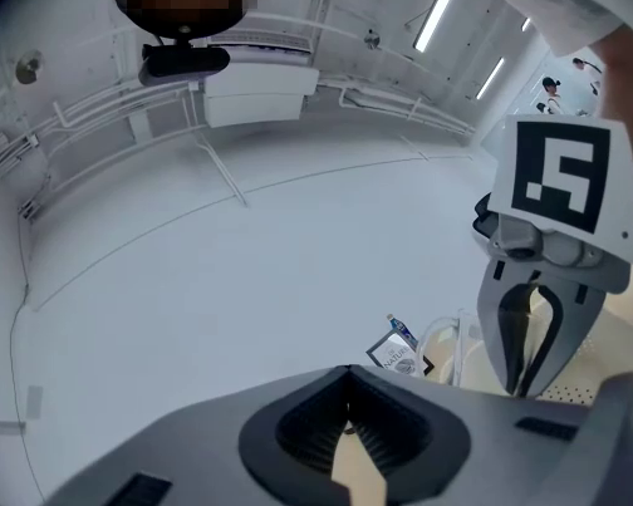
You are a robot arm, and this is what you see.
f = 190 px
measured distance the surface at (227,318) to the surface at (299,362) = 37.6 centimeters
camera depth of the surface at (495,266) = 13.2 centimeters
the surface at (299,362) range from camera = 74.4 centimeters
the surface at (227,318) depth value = 79.9 centimeters
